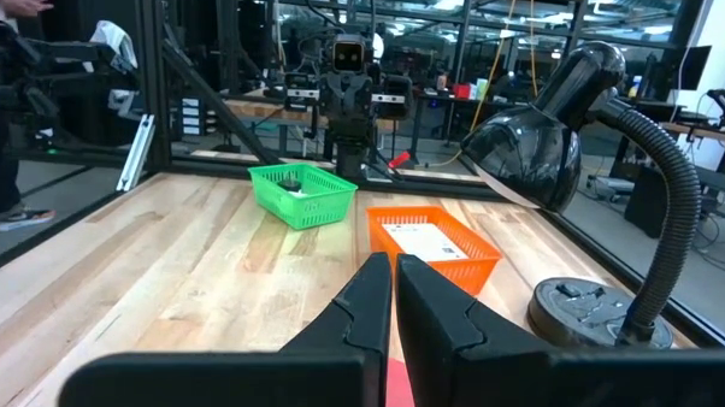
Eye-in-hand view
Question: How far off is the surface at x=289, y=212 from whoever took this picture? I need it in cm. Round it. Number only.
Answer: 56

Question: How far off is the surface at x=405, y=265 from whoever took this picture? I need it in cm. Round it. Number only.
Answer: 9

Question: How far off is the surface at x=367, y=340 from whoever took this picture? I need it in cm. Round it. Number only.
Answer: 6

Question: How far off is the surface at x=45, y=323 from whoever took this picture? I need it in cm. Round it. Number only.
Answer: 33

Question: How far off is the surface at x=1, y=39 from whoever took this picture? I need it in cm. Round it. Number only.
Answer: 66

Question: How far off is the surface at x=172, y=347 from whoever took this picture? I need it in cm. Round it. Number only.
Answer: 32

